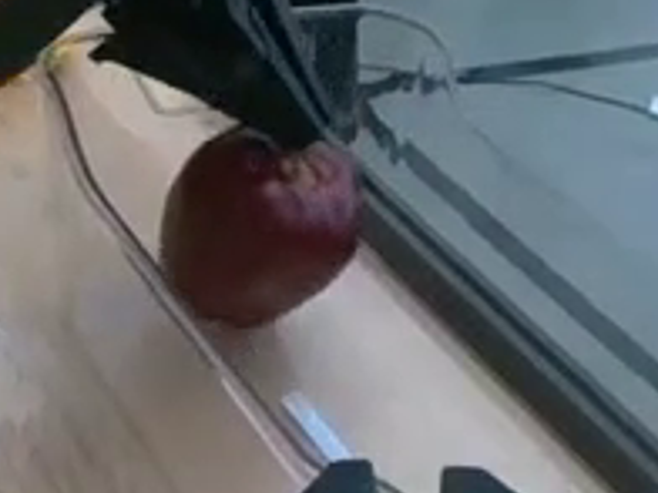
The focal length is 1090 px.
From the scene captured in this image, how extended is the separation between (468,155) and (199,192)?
2.086m

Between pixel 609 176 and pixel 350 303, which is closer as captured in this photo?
pixel 350 303

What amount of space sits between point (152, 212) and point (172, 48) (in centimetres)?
15.0

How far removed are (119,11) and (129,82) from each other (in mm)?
249

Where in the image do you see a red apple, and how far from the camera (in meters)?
[260,229], 0.393 meters

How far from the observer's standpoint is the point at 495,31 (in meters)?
3.054

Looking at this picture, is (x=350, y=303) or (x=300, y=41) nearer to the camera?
(x=300, y=41)

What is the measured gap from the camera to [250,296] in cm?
41.0

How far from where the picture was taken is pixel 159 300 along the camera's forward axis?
45.0 centimetres

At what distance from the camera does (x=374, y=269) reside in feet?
1.632

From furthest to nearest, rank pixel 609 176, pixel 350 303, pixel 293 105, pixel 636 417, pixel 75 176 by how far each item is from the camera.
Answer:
pixel 609 176, pixel 75 176, pixel 350 303, pixel 636 417, pixel 293 105

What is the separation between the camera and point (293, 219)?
395mm

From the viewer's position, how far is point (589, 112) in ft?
9.017

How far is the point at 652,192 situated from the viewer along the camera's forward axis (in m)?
2.468

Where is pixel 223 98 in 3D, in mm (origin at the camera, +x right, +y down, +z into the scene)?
(-36, -50, 376)

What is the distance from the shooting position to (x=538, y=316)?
47.3cm

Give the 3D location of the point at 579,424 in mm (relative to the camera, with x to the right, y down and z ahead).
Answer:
(98, 70, 427)

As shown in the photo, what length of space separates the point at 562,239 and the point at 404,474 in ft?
6.183
